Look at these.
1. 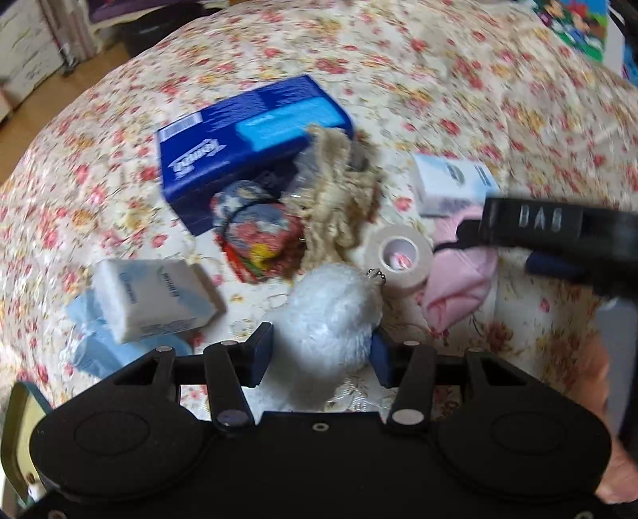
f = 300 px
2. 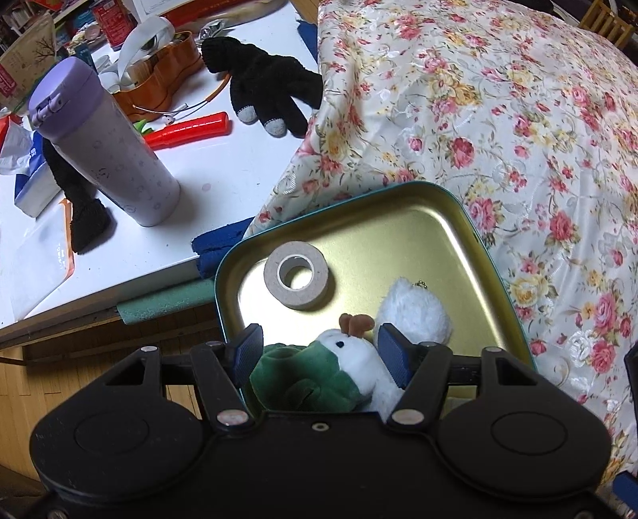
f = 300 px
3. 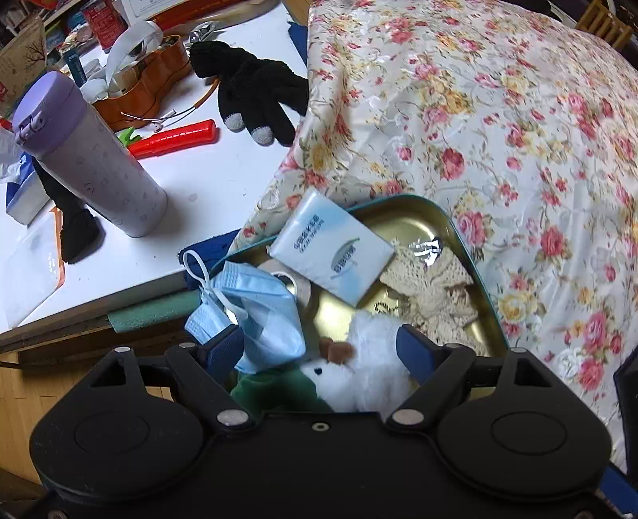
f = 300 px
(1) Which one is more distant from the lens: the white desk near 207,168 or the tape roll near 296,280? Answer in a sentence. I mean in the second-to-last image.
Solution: Measured from the camera, the farther of the white desk near 207,168 and the tape roll near 296,280 is the white desk.
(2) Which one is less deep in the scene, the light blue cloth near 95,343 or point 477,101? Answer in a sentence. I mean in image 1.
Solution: Of the light blue cloth near 95,343 and point 477,101, nearest the camera position is the light blue cloth near 95,343.
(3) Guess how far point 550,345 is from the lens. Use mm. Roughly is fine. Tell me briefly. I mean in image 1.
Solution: The depth at point 550,345 is 185 mm.
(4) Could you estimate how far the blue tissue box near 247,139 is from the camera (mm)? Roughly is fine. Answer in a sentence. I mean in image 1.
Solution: From where the picture was taken, the blue tissue box near 247,139 is about 196 mm away.
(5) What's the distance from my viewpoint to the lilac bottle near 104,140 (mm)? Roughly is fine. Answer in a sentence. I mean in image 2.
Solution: Along the camera's viewing axis, the lilac bottle near 104,140 is 160 mm out.
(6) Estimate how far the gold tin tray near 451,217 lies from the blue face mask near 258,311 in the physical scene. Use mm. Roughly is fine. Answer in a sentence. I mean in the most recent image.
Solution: Measured in 3D, the distance from the blue face mask near 258,311 to the gold tin tray near 451,217 is 162 mm.
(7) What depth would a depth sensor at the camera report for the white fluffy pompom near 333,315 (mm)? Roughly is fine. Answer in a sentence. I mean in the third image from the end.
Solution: The z-distance from the camera to the white fluffy pompom near 333,315 is 123 mm.
